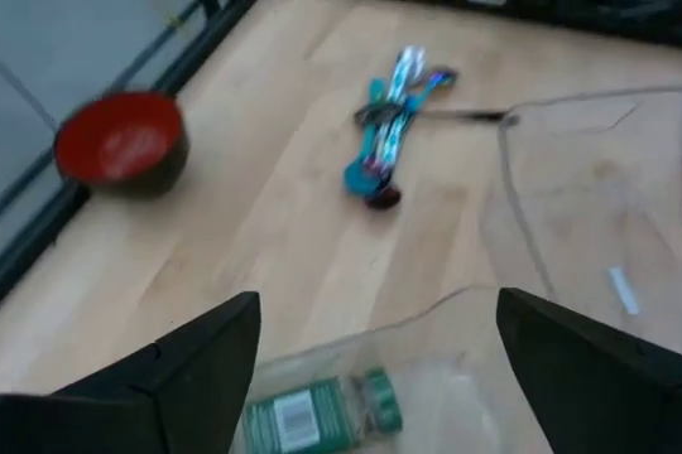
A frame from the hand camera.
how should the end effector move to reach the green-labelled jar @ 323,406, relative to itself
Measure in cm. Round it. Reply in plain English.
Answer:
The three-part move needed to put the fingertips on the green-labelled jar @ 323,406 is 2 cm to the left, 13 cm down and 11 cm forward.
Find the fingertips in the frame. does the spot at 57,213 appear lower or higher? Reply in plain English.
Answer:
In the frame, the spot at 57,213 appears higher than the fingertips.
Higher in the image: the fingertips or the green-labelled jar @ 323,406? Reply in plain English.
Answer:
In the image, the fingertips appear higher than the green-labelled jar @ 323,406.
